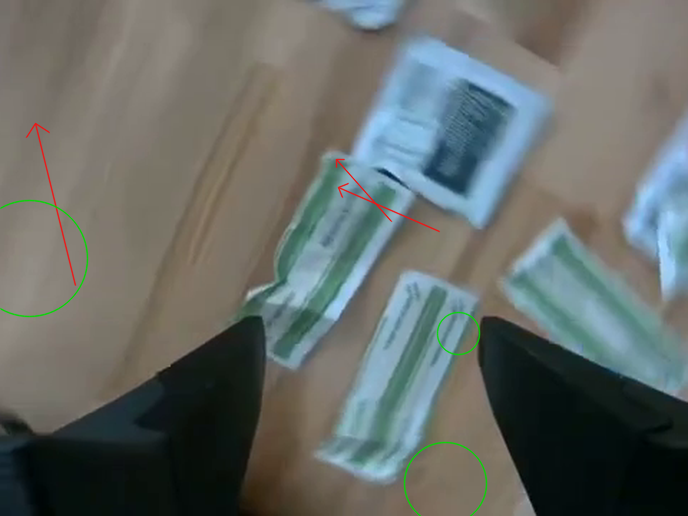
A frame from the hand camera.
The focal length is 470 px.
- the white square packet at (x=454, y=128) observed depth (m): 0.166
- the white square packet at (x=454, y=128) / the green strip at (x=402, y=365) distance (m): 0.091
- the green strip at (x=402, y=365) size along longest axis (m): 0.085
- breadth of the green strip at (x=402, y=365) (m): 0.033
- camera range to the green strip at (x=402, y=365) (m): 0.180
